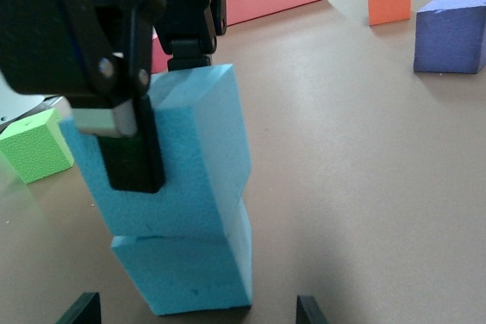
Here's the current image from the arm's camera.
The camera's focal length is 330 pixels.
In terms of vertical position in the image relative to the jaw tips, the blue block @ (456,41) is further up.
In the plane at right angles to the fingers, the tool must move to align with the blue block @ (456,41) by 9 inches right and 7 inches up.
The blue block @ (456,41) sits 13 inches from the camera.
